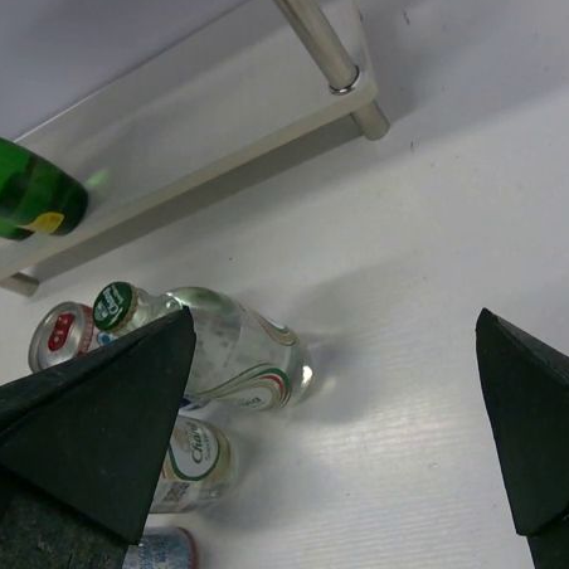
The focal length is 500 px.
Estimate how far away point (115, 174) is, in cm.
48.8
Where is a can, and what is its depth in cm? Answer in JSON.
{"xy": [67, 332], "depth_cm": 31.5}
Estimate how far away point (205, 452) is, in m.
0.341
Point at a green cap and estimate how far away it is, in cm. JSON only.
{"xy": [115, 305], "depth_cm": 24.8}
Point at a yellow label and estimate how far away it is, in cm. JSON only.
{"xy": [47, 223], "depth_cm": 46.5}
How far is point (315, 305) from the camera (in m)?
0.401
